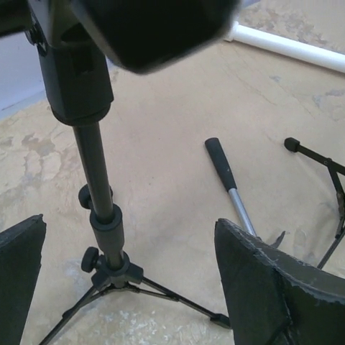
Projected onto the approach axis, the distance from the fingertips to the tripod stand @ column 100, row 193 comes to 14mm.
Lining my fingers up with the tripod stand @ column 100, row 193 takes a sideways move of 15mm to the left.
